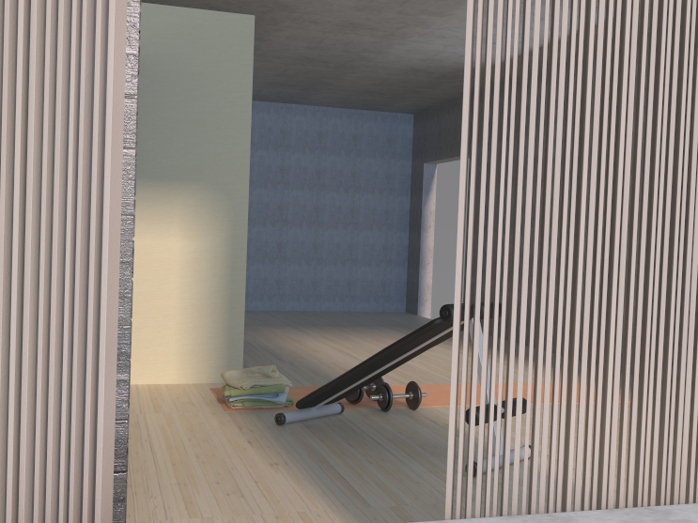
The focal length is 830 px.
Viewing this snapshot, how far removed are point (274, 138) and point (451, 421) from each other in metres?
9.06

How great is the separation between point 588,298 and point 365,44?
18.0 ft

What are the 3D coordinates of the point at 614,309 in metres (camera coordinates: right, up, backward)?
(0.79, -0.14, -2.48)

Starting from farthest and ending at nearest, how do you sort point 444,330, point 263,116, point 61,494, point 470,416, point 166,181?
point 263,116, point 166,181, point 444,330, point 470,416, point 61,494

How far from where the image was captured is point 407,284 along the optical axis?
1168 cm

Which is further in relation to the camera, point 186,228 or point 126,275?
point 186,228

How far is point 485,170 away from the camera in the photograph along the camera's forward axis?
2.34 meters

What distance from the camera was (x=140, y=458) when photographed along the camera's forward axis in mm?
3762

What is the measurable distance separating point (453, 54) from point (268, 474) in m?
5.24

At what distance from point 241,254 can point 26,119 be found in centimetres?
371

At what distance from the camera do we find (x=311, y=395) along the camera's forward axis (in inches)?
175

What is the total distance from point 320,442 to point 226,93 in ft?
8.54

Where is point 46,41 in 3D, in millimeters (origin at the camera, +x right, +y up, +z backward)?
(-723, 525, -1993)

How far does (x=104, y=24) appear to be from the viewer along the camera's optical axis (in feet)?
6.72

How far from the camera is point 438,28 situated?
6834 millimetres

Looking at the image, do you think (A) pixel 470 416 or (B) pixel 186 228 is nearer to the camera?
(A) pixel 470 416

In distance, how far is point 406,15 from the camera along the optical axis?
6468 millimetres

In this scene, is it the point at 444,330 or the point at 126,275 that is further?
the point at 444,330

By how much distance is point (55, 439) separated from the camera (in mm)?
2046

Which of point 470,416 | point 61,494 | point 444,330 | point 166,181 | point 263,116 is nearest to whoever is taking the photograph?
point 61,494

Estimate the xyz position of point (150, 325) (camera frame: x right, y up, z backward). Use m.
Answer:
(-1.32, -0.43, -5.55)

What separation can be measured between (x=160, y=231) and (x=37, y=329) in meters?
3.56

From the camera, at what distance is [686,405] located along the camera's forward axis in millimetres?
2573
